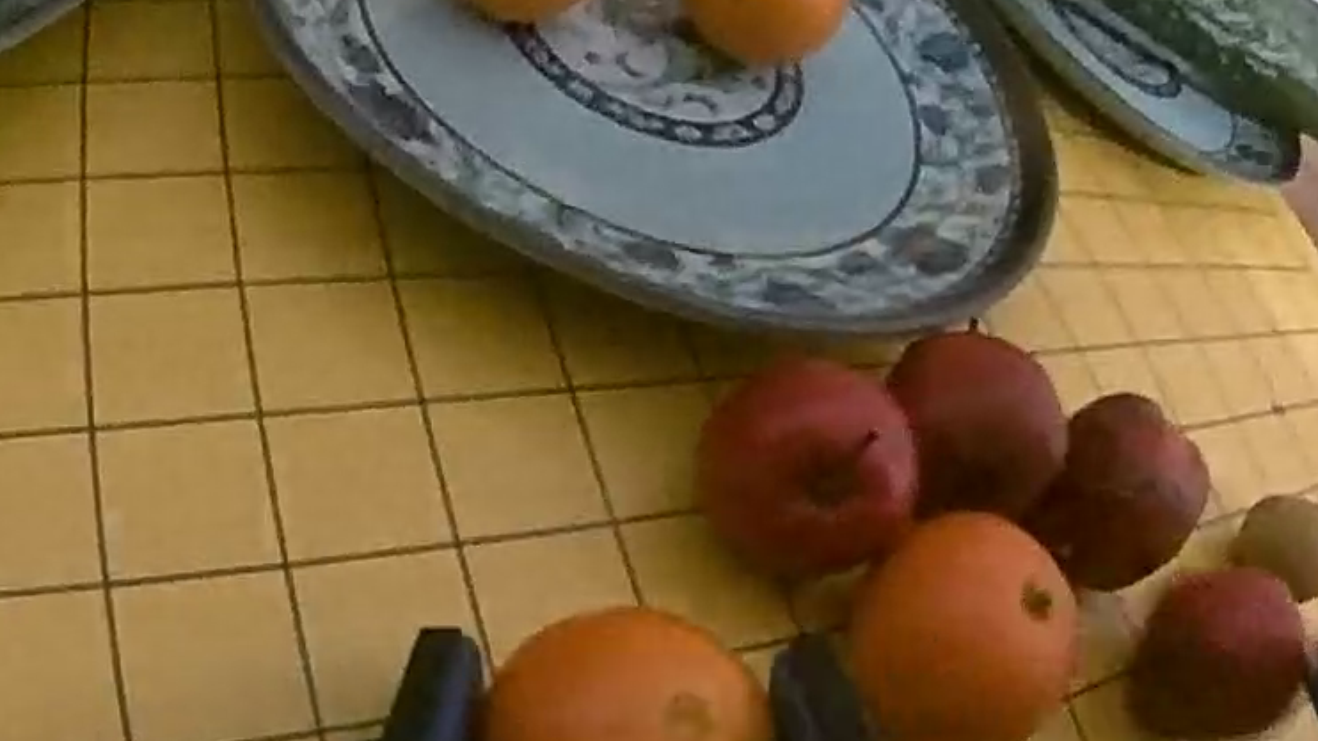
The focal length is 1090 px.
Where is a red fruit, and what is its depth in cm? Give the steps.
Pixel: (803, 452)
Edges: (698, 470), (917, 470)
Apparent size = 917 - 698 = 219 px
Physical size ≈ 3.0 cm
Distance from the camera = focal length * physical size / apparent size = 1090 * 3.0 / 219 = 14.9 cm
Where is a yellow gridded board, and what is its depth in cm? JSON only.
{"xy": [151, 381], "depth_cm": 14.1}
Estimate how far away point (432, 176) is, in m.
0.15
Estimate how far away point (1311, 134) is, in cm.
30.2
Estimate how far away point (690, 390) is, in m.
0.17
